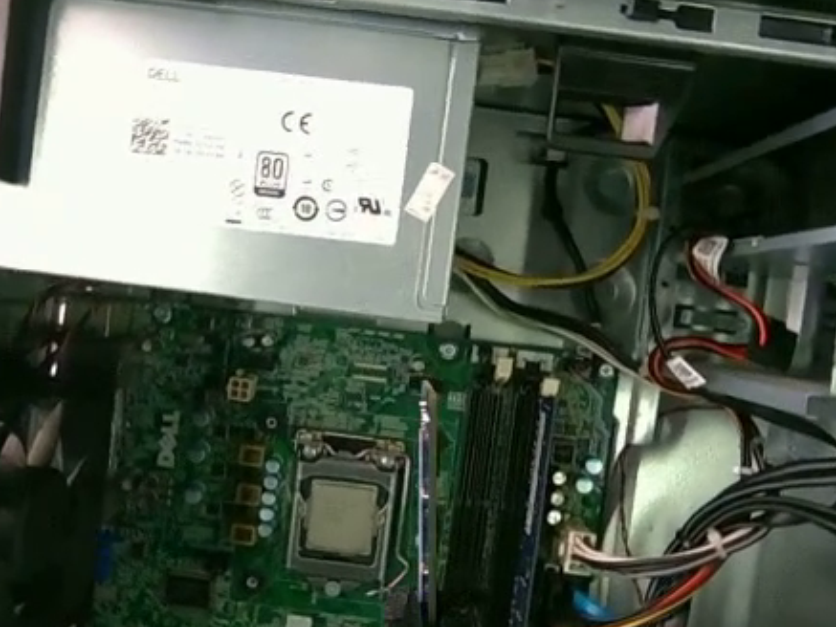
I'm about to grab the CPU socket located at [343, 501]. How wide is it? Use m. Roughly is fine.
0.04
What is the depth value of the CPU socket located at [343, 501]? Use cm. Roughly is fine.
34
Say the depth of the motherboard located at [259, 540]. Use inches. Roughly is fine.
14
